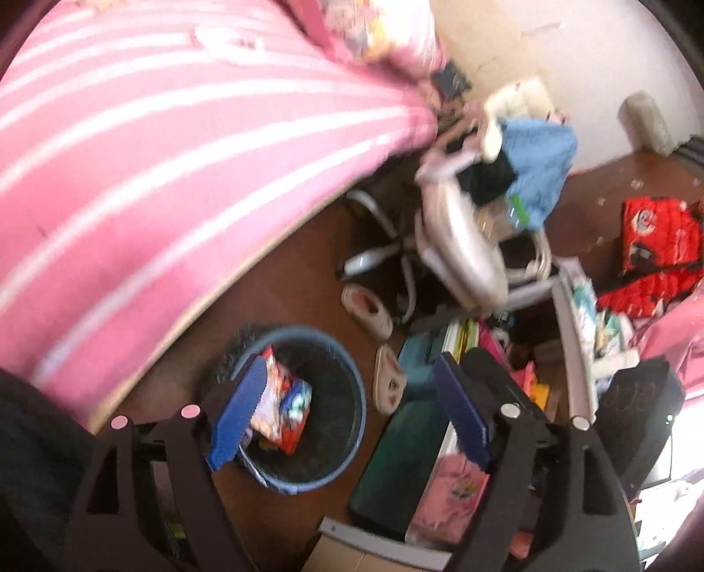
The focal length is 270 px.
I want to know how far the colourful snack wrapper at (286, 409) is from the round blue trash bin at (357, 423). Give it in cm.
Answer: 13.9
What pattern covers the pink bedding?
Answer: Stripes
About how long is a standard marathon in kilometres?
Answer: A standard marathon is about 42.2 kilometres long.
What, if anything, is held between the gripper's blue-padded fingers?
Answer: The gripper is not holding anything.
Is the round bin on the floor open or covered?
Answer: Open, with no lid
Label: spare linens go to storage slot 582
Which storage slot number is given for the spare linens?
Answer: Slot 582
